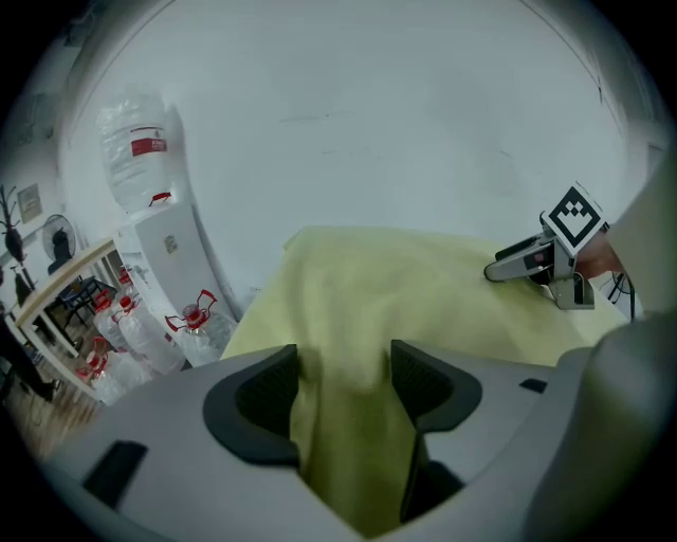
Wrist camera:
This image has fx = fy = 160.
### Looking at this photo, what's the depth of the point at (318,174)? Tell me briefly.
0.465 meters from the camera.

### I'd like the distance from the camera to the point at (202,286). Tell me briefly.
Around 0.601 meters.

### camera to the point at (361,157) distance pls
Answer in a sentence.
It's about 0.433 meters away.

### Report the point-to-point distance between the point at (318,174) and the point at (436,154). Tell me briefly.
roughly 0.392 meters

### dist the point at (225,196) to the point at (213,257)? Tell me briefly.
0.310 meters or so.

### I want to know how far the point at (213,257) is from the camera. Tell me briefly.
About 0.636 meters.

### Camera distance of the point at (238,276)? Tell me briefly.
Roughly 0.687 meters from the viewpoint.

